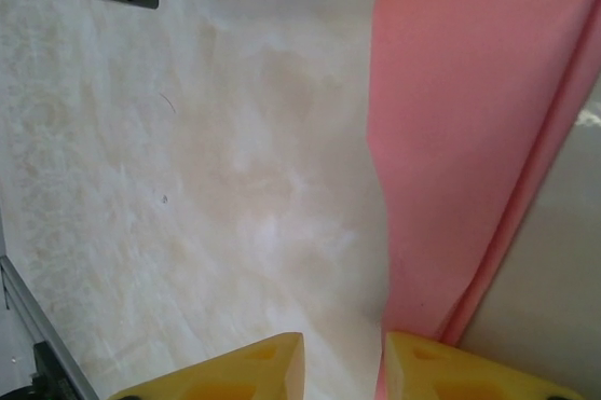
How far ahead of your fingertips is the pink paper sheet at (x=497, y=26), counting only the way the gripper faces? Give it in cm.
Around 0.7 cm forward.
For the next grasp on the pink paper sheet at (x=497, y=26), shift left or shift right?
I'd say right.
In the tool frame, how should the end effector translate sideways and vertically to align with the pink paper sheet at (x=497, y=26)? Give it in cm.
Shift 2.5 cm right and 6.7 cm up.
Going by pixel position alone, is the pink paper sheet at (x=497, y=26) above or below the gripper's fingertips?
In the picture, the pink paper sheet at (x=497, y=26) is above the gripper's fingertips.
